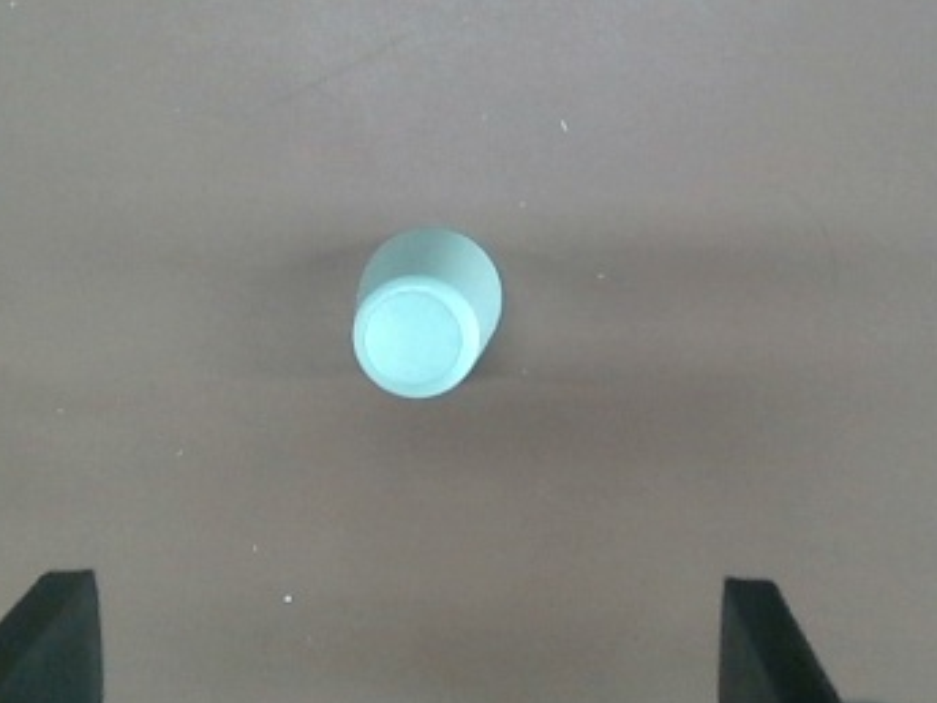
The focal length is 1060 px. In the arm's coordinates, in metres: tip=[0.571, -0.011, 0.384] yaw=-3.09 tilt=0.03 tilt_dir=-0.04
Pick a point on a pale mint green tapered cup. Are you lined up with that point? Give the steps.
Pale mint green tapered cup: pixel (426, 317)
Where the gripper would land: (485, 251)
Error right in the picture ≈ -0.024 m
Error up in the picture ≈ -0.018 m
Picture right, in the arm's axes = (cos(yaw), sin(yaw)) = (cos(-3.09), sin(-3.09)) = (-0.999, -0.052)
Picture up, in the arm's axes = (-sin(yaw), cos(yaw)) = (0.052, -0.999)
Move = error right · picture right + error up · picture up = -0.024 · (-0.999, -0.052) + (-0.018) · (0.052, -0.999) = (0.023, 0.019) m
New position = tip + move = (0.571, -0.011) + (0.023, 0.019) = (0.594, 0.008) m
Distance to move = √(0.023² + 0.019²) = 0.030 m
Lined up (within 0.02 m)? 0.030 ≥ 0.02, so no
